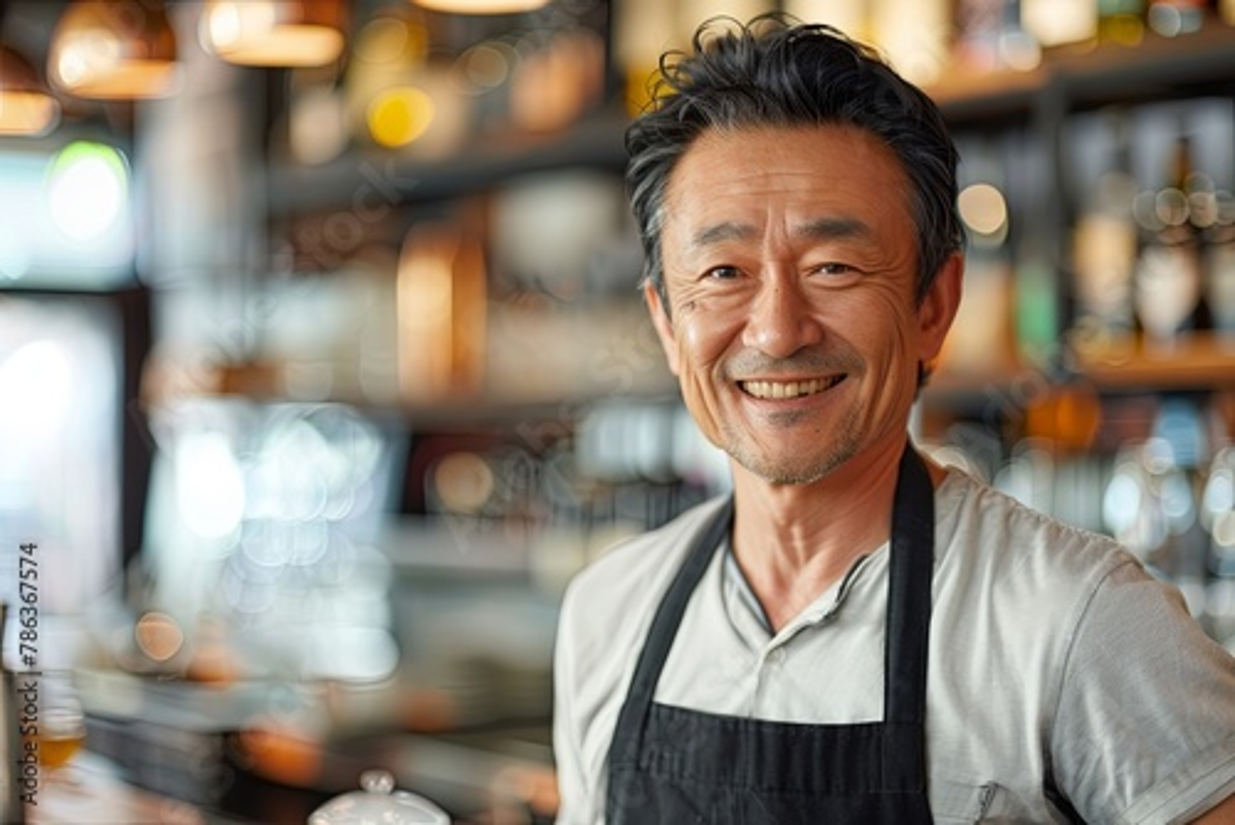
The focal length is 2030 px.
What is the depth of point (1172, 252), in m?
3.44
